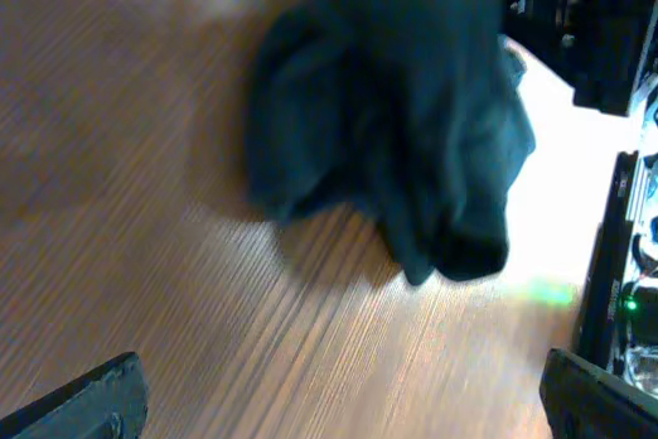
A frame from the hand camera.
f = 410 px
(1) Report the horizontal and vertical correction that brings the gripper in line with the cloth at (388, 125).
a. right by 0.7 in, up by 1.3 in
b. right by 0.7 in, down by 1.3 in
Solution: a
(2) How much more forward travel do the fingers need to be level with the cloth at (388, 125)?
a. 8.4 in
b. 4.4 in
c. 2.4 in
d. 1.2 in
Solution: b
